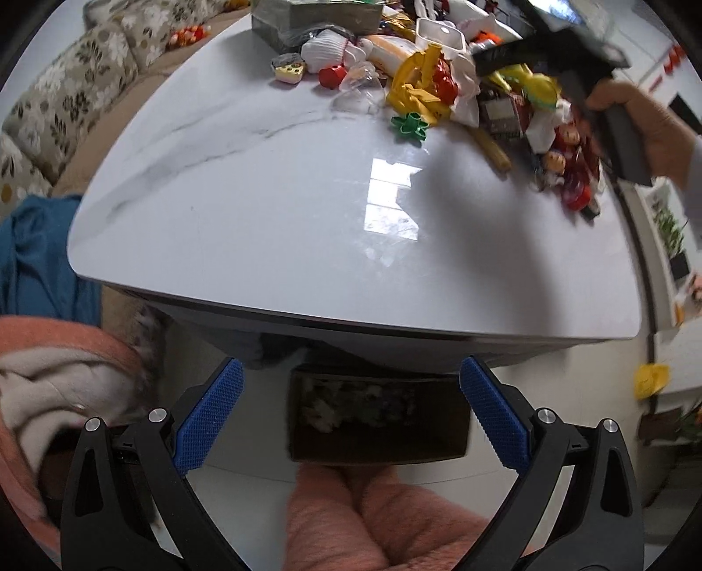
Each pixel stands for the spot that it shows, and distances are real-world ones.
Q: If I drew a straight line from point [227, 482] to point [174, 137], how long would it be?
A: 100.3 cm
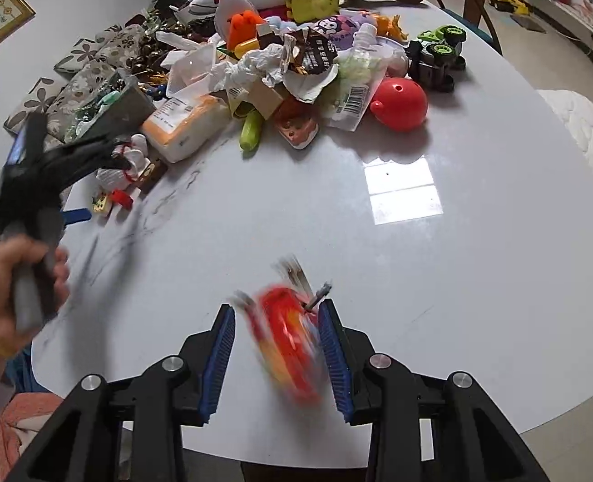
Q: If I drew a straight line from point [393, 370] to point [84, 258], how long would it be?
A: 40.9 cm
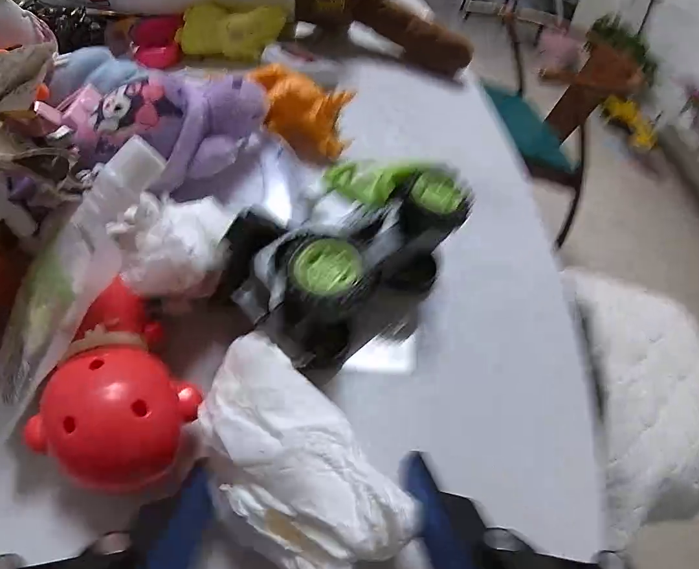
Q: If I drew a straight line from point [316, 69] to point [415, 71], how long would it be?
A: 11.0 cm
